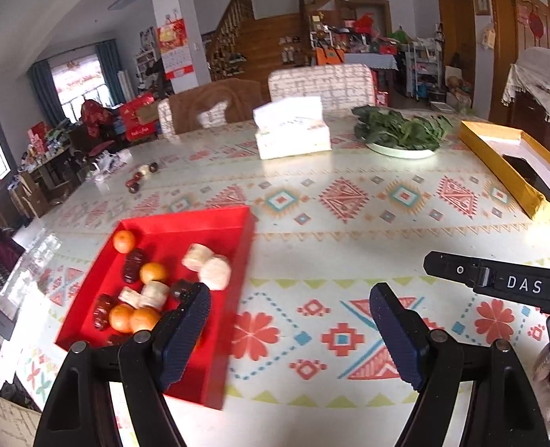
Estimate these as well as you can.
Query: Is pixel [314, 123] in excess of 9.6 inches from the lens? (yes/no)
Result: yes
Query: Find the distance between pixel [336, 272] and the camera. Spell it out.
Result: ten inches
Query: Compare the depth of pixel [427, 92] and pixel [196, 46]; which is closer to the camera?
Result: pixel [196, 46]
